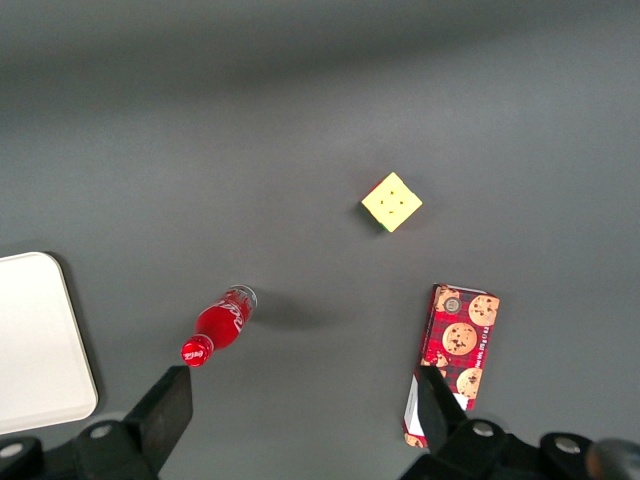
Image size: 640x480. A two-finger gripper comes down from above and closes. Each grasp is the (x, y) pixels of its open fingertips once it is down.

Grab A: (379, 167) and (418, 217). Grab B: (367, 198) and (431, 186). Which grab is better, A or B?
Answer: A

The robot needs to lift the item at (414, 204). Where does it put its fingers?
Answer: [[367, 221], [408, 183]]

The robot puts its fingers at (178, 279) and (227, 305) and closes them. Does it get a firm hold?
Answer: No

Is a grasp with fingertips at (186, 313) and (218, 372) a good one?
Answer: Yes

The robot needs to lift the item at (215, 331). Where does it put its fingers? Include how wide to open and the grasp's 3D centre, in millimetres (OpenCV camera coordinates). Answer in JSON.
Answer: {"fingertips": [[182, 318], [229, 361]], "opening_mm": 70, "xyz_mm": [-130, 110, 421]}

